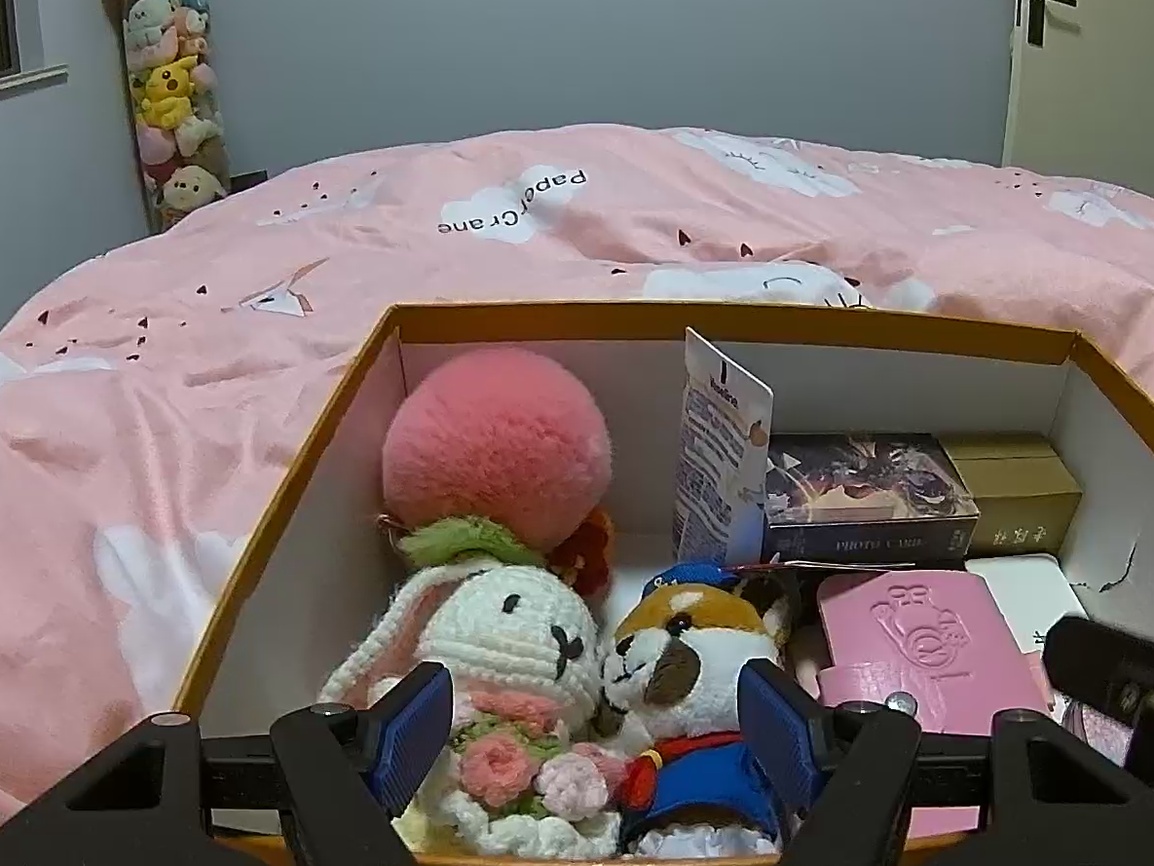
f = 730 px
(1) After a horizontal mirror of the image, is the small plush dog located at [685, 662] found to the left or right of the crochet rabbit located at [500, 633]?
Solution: left
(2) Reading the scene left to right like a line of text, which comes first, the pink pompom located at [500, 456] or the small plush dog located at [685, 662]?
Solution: the pink pompom
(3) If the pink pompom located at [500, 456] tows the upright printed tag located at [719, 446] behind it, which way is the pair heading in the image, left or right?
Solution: left
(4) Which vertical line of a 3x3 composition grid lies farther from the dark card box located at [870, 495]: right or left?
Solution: left
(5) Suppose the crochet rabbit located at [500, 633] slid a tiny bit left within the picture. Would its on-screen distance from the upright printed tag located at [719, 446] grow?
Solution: yes
